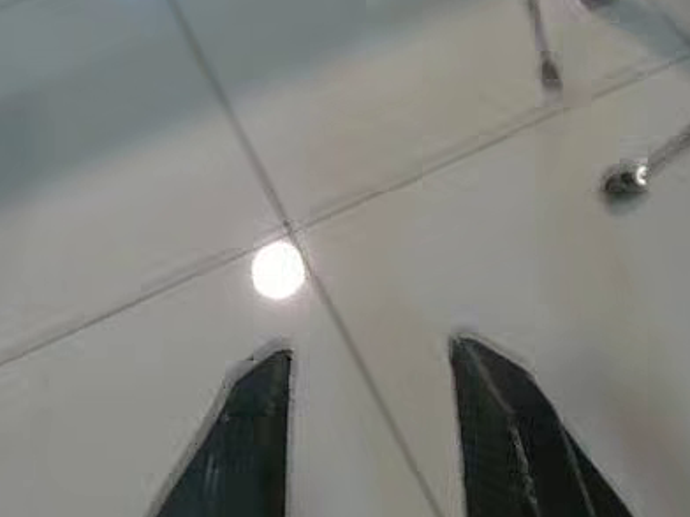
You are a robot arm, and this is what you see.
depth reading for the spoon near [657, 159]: 83 cm.
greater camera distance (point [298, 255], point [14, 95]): Point [14, 95].
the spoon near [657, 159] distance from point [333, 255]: 38 cm.
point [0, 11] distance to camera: 101 cm.
